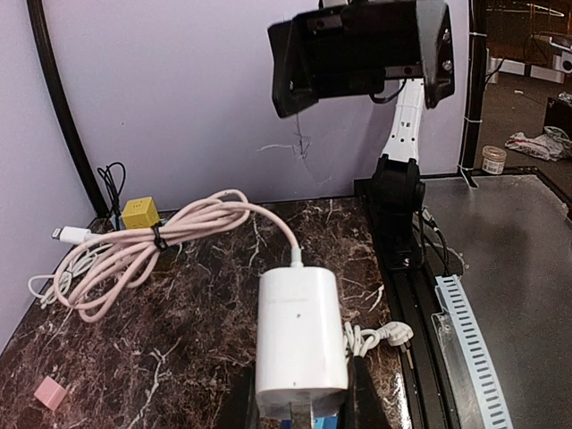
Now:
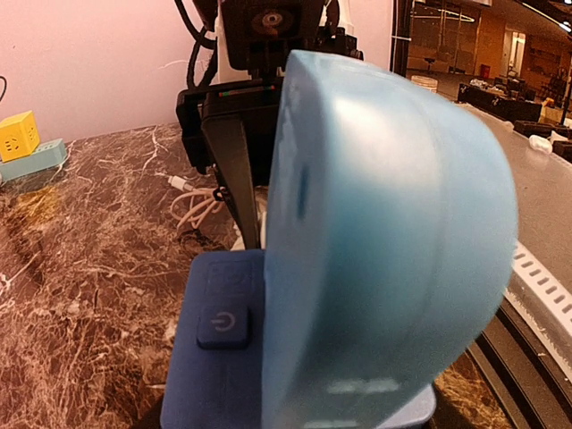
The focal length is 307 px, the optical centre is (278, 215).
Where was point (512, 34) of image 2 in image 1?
out of view
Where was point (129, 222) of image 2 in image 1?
[243, 323]
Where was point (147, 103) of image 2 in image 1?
[247, 178]
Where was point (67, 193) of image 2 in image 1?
[192, 282]
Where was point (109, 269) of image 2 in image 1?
[233, 359]
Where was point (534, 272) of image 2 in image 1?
[492, 397]
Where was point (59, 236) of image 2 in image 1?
[194, 325]
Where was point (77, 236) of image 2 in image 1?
[208, 328]
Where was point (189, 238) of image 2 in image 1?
hidden
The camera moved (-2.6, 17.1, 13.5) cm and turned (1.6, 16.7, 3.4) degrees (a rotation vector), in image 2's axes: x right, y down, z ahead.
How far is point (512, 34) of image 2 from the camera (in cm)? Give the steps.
Same point in image 1: out of view, so can't triangulate
Estimated depth ≈ 311.2 cm
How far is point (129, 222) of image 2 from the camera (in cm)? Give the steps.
Same point in image 1: (243, 323)
Lens distortion: too large to triangulate
Estimated depth ≈ 26.4 cm
